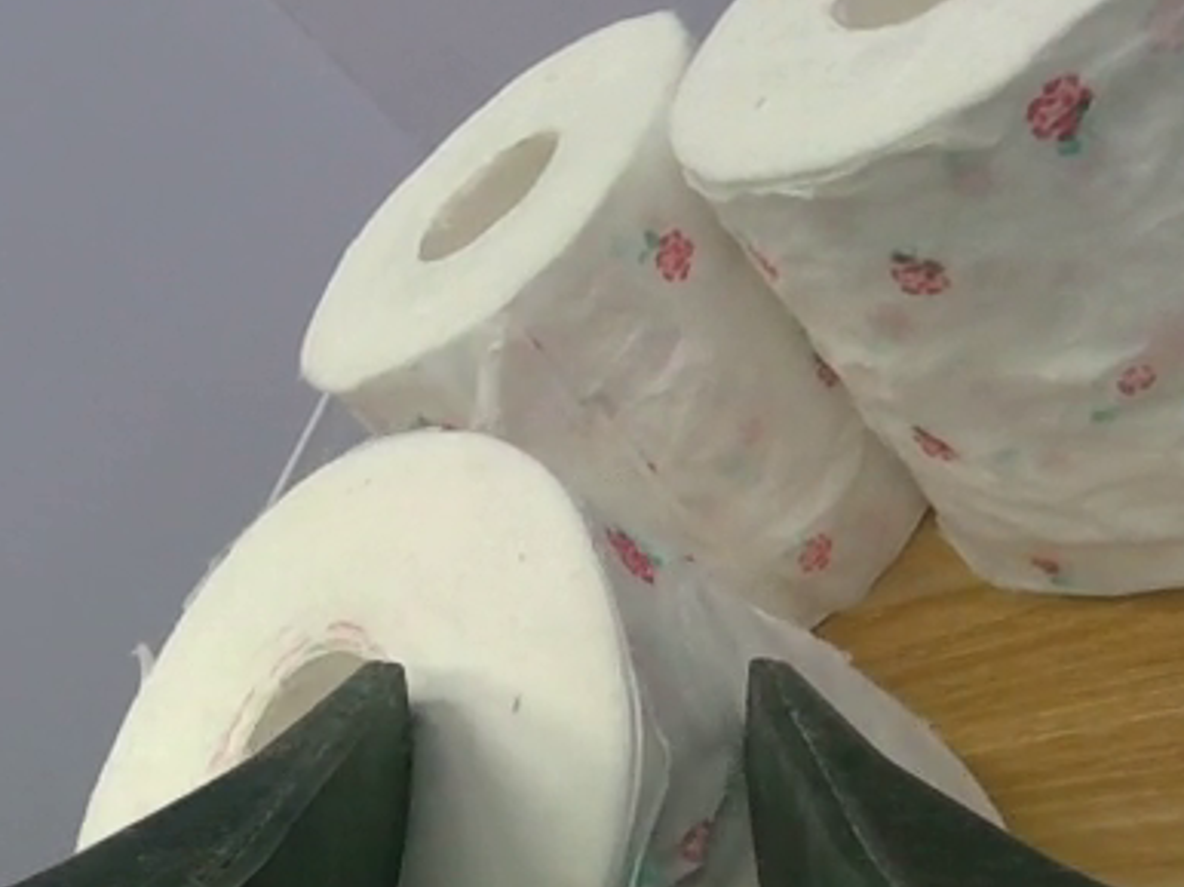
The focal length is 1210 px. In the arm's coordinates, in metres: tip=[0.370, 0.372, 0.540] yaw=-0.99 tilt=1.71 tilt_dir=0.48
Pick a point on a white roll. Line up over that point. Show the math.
White roll: at (1047, 121)
Where the gripper would land: (581, 693)
Gap right in the picture ≈ 0.080 m
Gap up in the picture ≈ 0.060 m
Picture right, in the arm's axes = (cos(yaw), sin(yaw)) = (cos(-0.99), sin(-0.99)) = (0.549, -0.836)
Picture up, in the arm's axes = (-sin(yaw), cos(yaw)) = (0.836, 0.549)
Move = gap right · picture right + gap up · picture up = 0.080 · (0.549, -0.836) + 0.060 · (0.836, 0.549) = (0.094, -0.034) m
Target = tip + move = (0.370, 0.372) + (0.094, -0.034) = (0.464, 0.338) m
Length of the move = √(0.094² + (-0.034)²) = 0.100 m
Lined up before the move (within 0.02 m)? 0.100 ≥ 0.02, so no
